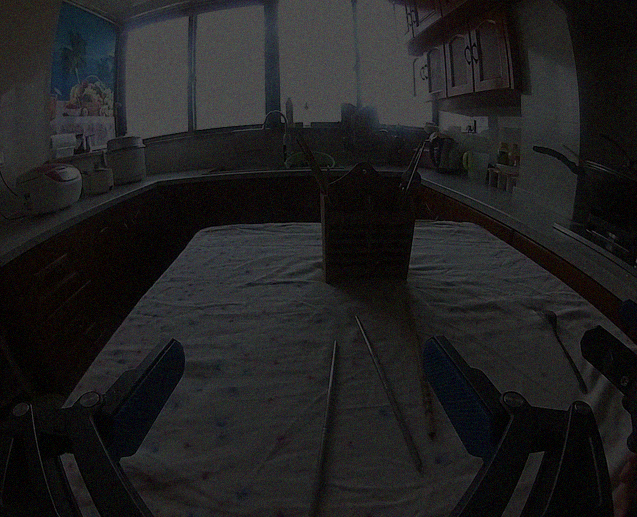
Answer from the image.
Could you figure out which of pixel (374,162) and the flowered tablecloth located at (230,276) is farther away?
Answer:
Farther: pixel (374,162)
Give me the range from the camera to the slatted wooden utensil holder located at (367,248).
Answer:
Its depth is about 0.46 metres.
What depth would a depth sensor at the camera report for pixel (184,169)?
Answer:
Close to 1.97 metres.
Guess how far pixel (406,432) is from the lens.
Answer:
Approximately 0.21 metres.
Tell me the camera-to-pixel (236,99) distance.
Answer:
I'd estimate 1.99 metres.
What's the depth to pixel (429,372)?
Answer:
It's 0.11 metres away.
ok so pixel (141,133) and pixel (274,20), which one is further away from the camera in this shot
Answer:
That's pixel (141,133).
